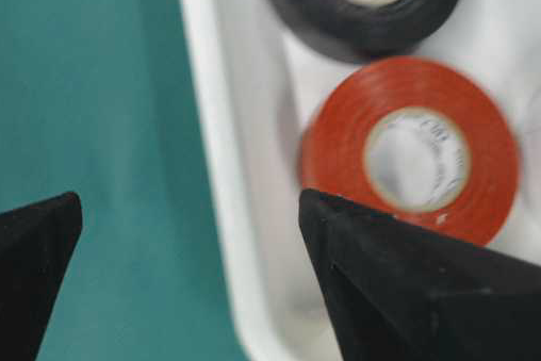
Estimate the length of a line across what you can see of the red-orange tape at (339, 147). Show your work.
Real size: about 7.4 cm
Edges: (319, 108), (519, 174)
Size in pixels = sqrt((519 - 319)^2 + (174 - 108)^2) = 211 px
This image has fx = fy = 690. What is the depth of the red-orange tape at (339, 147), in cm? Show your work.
Depth = focal length * real size / size in pixels = 690 * 7.4 / 211 = 24.2 cm
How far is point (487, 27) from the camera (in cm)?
27.1
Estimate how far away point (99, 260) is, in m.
0.246
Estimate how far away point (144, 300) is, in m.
0.244
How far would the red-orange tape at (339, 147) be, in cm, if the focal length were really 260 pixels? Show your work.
Depth = focal length * real size / size in pixels = 260 * 7.4 / 211 = 9.1 cm
